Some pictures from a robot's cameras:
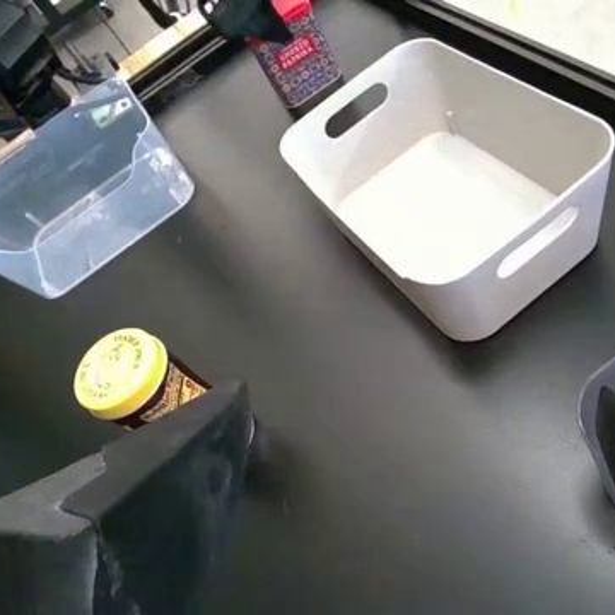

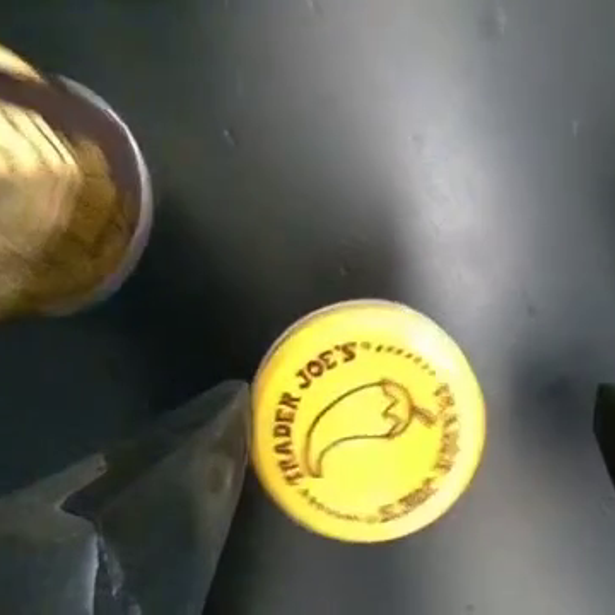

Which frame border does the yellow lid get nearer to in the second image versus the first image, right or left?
right
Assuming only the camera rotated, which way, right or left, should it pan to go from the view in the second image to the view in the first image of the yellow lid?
right
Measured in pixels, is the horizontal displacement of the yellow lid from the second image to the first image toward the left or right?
left
